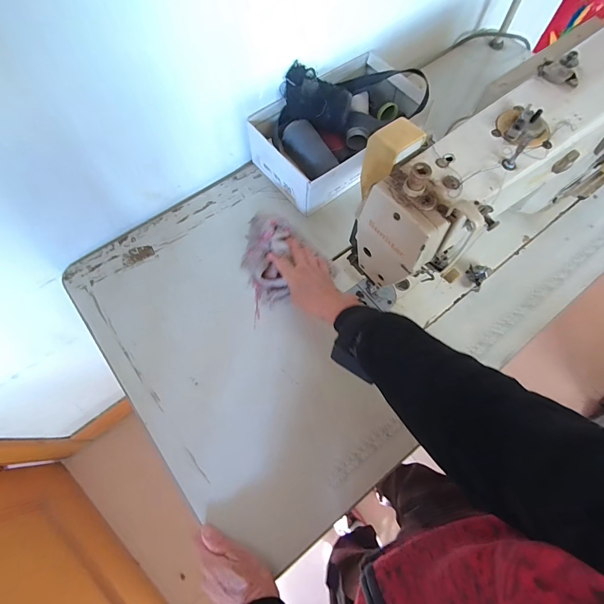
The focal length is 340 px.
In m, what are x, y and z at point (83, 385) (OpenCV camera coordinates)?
(-0.627, 0.240, 0.972)

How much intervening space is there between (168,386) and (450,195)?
0.430 meters

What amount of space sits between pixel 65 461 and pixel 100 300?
3.181ft

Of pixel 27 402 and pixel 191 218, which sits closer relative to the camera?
pixel 191 218

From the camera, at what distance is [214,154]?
593 mm

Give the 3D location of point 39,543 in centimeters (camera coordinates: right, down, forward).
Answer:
(-65.2, 59.7, 83.7)

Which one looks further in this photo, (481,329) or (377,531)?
(377,531)

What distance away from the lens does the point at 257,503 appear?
17.38 inches

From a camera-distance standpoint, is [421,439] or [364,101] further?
[364,101]

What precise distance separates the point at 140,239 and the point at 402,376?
0.483 meters

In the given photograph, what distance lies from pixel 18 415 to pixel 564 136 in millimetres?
1164

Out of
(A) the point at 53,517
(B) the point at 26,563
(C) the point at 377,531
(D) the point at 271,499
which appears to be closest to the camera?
(D) the point at 271,499

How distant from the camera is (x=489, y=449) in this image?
9.93 inches

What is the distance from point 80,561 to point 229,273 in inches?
37.38

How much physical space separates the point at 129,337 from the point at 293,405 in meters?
0.265

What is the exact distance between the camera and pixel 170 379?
484mm

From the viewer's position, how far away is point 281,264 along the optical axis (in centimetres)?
51.1

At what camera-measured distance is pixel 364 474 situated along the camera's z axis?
0.447 meters

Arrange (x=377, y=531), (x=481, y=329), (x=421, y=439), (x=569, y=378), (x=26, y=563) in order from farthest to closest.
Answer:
(x=569, y=378)
(x=377, y=531)
(x=26, y=563)
(x=481, y=329)
(x=421, y=439)

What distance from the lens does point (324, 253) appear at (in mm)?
570

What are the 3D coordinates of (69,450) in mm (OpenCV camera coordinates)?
(-776, 495, 1126)

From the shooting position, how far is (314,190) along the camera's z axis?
533 millimetres

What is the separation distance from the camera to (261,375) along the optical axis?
0.497 meters
